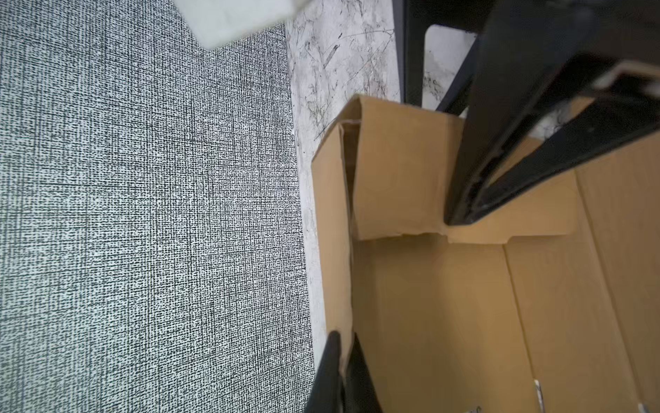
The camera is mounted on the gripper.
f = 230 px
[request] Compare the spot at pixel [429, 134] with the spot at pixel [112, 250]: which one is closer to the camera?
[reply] It looks like the spot at pixel [429, 134] is nearer.
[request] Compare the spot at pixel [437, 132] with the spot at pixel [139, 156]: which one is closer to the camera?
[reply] It looks like the spot at pixel [437, 132] is nearer.
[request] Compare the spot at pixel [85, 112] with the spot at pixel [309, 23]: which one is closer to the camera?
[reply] It looks like the spot at pixel [85, 112] is nearer.
